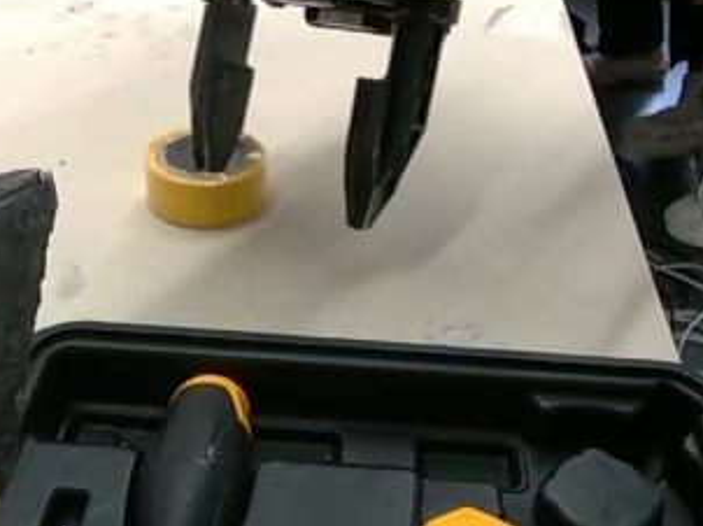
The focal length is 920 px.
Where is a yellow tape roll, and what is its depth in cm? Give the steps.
Location: (203, 201)
Endpoints: (145, 179), (264, 179)
Apparent span = 264 - 145 = 119 px
Actual span ≈ 4.5 cm
Distance from the camera = focal length × actual span / apparent span = 920 × 4.5 / 119 = 34.8 cm
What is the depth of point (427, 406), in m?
0.25
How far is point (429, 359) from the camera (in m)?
0.25
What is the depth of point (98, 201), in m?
0.36
